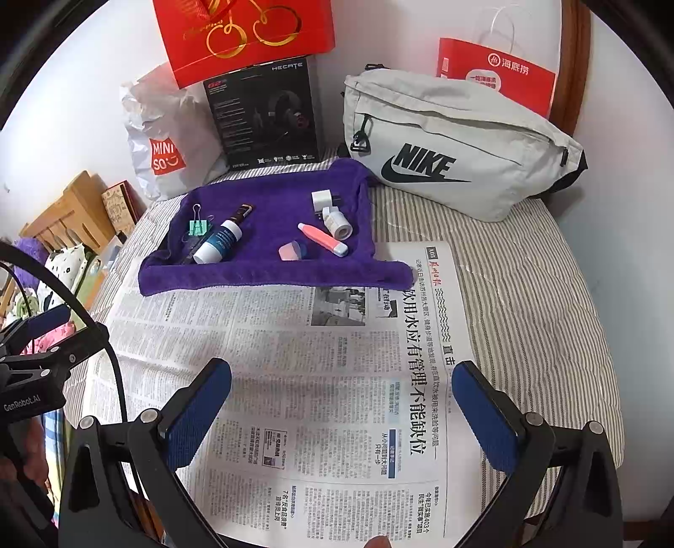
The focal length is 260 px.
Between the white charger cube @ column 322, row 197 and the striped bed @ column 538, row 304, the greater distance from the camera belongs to the white charger cube.
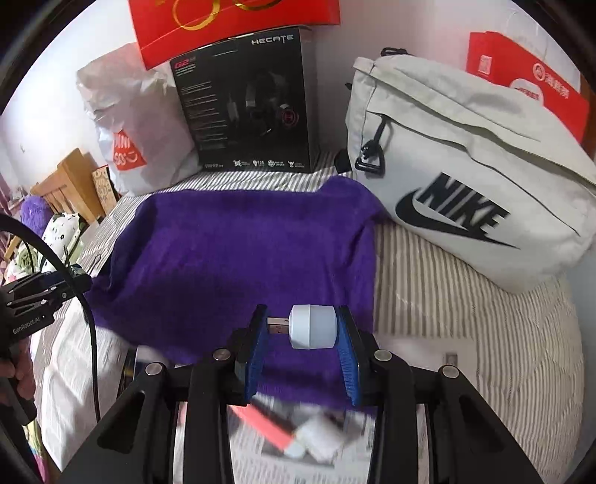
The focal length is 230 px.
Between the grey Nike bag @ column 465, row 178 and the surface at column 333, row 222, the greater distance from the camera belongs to the surface at column 333, row 222.
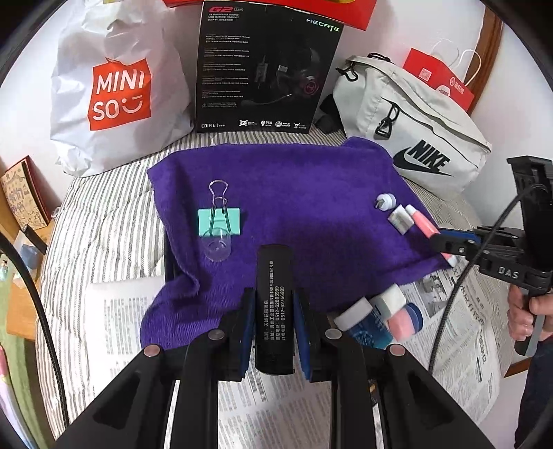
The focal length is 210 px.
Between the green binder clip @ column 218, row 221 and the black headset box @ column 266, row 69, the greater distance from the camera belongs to the black headset box.
